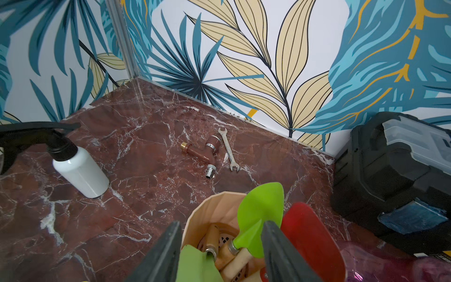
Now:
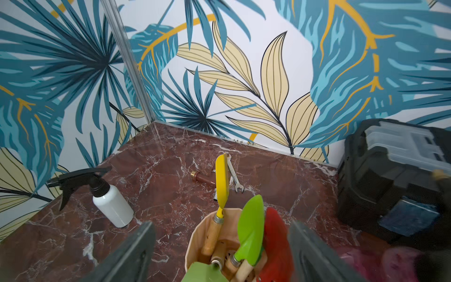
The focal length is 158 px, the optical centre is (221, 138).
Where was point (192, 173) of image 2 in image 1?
[183, 144]
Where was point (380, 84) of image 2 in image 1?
[408, 74]
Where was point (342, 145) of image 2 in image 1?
[346, 135]
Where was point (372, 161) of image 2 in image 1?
[392, 158]
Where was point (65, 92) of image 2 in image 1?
[10, 9]
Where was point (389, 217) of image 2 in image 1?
[392, 215]
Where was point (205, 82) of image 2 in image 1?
[208, 37]
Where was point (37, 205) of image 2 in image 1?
out of view
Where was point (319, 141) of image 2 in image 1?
[322, 128]
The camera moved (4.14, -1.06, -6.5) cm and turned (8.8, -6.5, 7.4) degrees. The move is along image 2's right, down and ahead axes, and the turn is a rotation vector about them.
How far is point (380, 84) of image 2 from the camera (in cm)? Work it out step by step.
In image 1: (408, 74)
Lens distortion: small
With the camera's turn undone = (408, 74) rotated by (-8.8, 6.5, -7.4) degrees = (433, 67)
Parallax in x = 433 − 380 = 53 px
Pixels from centre = 433 − 221 = 212 px
Depth = (focal length × move right − pixels from centre × move ahead) ÷ parallax = (158 × 4.14 − 212 × (-6.5)) ÷ 53 = (654.12 − (-1378)) ÷ 53 = 2032.12 ÷ 53 = 38.3 cm
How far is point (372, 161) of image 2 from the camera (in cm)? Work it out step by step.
In image 1: (392, 158)
Lens distortion: small
With the camera's turn undone = (392, 158) rotated by (-8.8, 6.5, -7.4) degrees = (445, 160)
Parallax in x = 445 − 372 = 73 px
Pixels from centre = 445 − 221 = 224 px
Depth = (focal length × move right − pixels from centre × move ahead) ÷ parallax = (158 × 4.14 − 224 × (-6.5)) ÷ 73 = (654.12 − (-1456)) ÷ 73 = 2110.12 ÷ 73 = 28.9 cm
